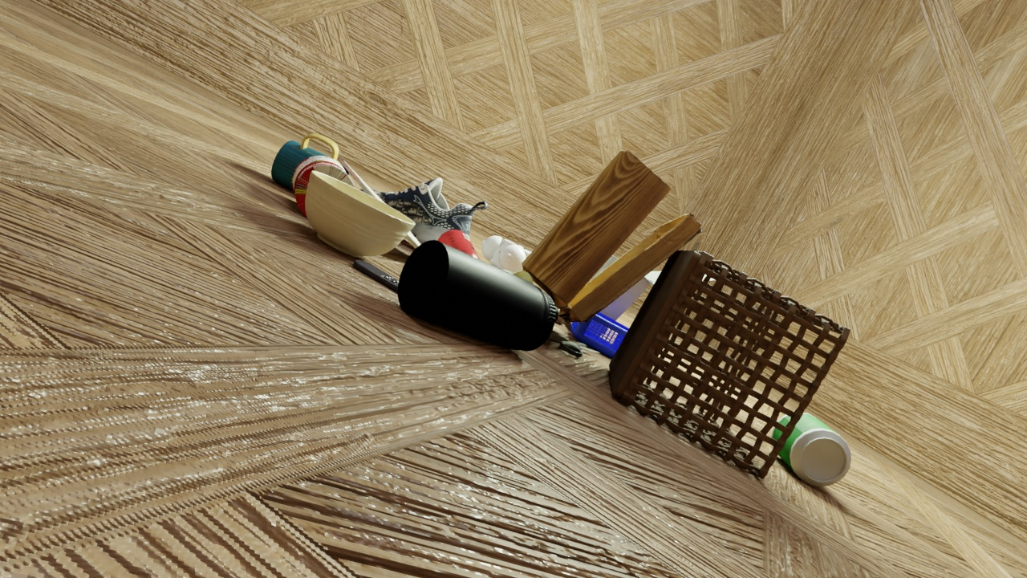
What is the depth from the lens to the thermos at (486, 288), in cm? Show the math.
Opposite edges: (403, 269), (550, 335)
Actual size across the view ≈ 18.8 cm
Apparent size = sqrt((550 - 403)^2 + (335 - 269)^2) = 161 px
Focal length ≈ 740 px
Depth = focal length * actual size / apparent size = 740 * 18.8 / 161 = 86.4 cm
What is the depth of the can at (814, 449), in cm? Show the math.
Opposite edges: (789, 435), (847, 471)
Actual size across the view ≈ 10.8 cm
Apparent size = sqrt((847 - 789)^2 + (471 - 435)^2) = 68 px
Depth = focal length * actual size / apparent size = 740 * 10.8 / 68 = 117.5 cm
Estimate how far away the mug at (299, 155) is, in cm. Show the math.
Opposite edges: (272, 179), (330, 138)
Actual size across the view ≈ 12.2 cm
Apparent size = sqrt((330 - 272)^2 + (179 - 138)^2) = 71 px
Depth = focal length * actual size / apparent size = 740 * 12.2 / 71 = 127.2 cm
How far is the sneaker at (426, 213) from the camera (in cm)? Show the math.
Opposite edges: (380, 191), (467, 239)
Actual size across the view ≈ 18.5 cm
Apparent size = sqrt((467 - 380)^2 + (239 - 191)^2) = 99 px
Depth = focal length * actual size / apparent size = 740 * 18.5 / 99 = 138.3 cm
